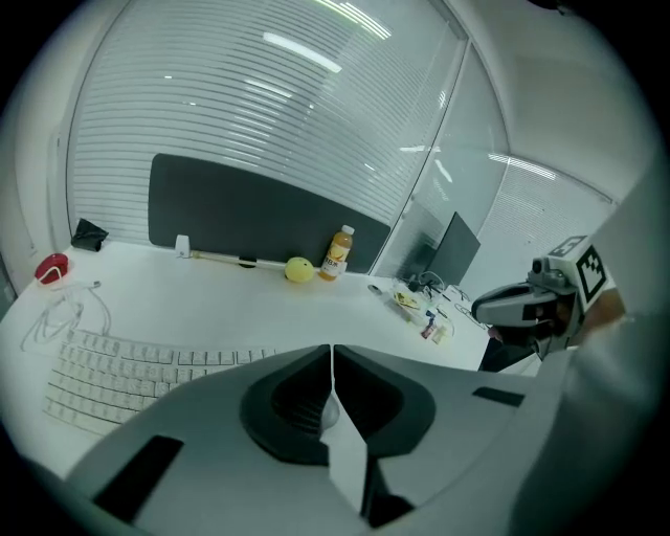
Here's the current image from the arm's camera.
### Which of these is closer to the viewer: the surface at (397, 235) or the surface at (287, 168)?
The surface at (287, 168) is closer.

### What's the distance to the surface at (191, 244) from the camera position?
I'd estimate 337 mm.

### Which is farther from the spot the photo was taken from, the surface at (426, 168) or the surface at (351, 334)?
Farther: the surface at (426, 168)

